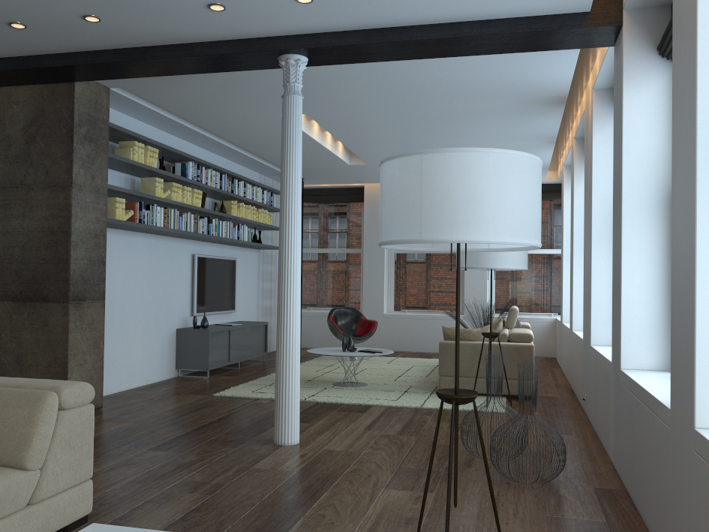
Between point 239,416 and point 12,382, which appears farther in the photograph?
point 239,416

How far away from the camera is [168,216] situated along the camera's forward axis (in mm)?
7415

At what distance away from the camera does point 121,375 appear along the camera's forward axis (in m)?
7.18

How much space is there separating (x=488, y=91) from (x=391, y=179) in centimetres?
382

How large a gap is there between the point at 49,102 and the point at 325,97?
8.15 ft

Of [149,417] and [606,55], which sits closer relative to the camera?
[606,55]

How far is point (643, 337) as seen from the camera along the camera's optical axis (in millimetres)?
4221

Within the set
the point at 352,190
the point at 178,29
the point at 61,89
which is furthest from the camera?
the point at 352,190

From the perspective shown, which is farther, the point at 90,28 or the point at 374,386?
the point at 374,386

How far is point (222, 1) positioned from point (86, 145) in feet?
7.65

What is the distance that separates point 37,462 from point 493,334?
4512mm

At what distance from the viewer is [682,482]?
104 inches

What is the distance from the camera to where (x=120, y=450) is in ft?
15.3

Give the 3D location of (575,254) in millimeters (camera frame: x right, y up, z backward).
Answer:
(2650, 135, -7993)

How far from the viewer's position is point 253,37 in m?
4.90

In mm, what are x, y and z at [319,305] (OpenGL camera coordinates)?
(-654, -754, -12594)

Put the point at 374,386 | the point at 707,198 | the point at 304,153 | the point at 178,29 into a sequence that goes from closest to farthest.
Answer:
the point at 707,198
the point at 178,29
the point at 374,386
the point at 304,153

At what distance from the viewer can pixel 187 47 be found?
505 centimetres

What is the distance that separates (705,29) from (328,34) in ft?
9.30

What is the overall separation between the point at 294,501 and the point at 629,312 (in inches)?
94.0

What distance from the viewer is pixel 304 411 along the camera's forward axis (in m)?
6.19

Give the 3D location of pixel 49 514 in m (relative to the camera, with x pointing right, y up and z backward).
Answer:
(-1.36, -1.11, -2.96)

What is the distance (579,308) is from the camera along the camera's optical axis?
7.96 m
